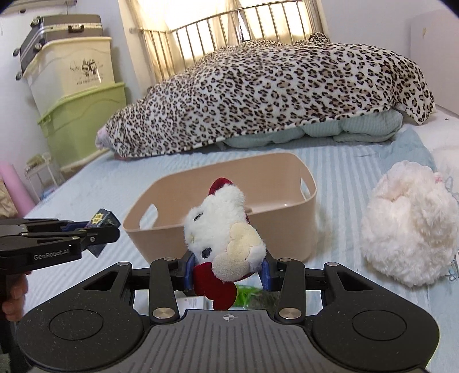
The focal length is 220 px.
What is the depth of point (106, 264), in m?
0.39
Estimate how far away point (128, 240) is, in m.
0.45
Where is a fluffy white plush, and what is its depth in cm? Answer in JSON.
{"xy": [219, 235], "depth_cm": 11.4}
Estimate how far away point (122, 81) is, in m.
1.41
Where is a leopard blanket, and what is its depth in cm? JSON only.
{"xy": [254, 86], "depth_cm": 63.2}
